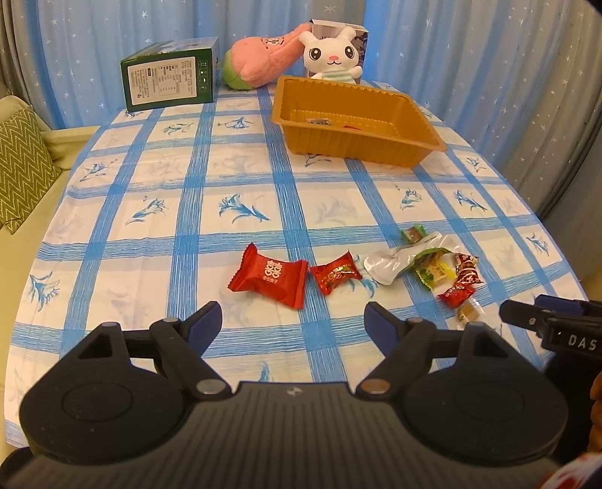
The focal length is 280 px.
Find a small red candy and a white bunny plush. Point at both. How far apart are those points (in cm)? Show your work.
Small red candy: at (281, 281), depth ≈ 24.2 cm
White bunny plush: at (331, 58), depth ≈ 50.1 cm
Difference across the image ≈ 42.5 cm
Depth difference = 50.1 − 24.2 = 25.9 cm
Straight-line distance = √(difference across the image² + depth difference²) = √(42.5² + 25.9²) = 49.8 cm
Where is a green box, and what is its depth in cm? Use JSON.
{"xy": [168, 73], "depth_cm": 46.8}
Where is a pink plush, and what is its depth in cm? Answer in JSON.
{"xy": [258, 60], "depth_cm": 53.0}
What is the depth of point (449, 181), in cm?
41.9
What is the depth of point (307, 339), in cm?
22.9
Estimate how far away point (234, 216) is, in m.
0.320
